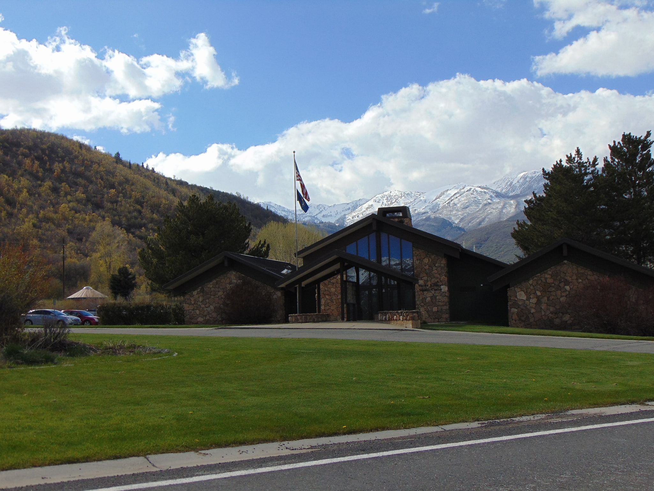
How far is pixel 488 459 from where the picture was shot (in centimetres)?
611

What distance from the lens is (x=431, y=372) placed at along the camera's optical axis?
37.4 ft

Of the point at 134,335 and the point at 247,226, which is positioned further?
the point at 247,226

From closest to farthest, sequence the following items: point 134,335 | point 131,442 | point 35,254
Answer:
point 131,442, point 134,335, point 35,254

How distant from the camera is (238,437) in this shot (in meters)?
6.82

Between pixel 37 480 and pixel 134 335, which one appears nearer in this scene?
pixel 37 480

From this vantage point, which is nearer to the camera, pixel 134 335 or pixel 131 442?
pixel 131 442

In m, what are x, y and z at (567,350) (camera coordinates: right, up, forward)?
(6.69, -2.91, 15.87)

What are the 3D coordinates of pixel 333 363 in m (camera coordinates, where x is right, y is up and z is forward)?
(0.14, -2.59, 12.54)

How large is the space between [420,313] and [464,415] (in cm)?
2424

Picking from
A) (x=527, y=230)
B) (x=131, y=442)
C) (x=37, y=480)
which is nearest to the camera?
(x=37, y=480)

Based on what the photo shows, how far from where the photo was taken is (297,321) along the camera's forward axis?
2903cm

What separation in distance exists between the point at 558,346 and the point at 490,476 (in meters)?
12.8

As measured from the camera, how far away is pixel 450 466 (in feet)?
19.3

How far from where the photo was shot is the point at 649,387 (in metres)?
10.4

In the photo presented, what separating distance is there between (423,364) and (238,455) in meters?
6.83

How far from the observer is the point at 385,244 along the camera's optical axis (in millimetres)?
33750

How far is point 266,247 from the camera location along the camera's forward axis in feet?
172

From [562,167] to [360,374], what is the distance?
121ft

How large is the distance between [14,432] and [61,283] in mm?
68518

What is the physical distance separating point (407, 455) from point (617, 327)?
23.8 m

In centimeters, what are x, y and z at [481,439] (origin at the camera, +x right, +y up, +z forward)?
(190, -238, 701)

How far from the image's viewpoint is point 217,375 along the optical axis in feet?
35.2
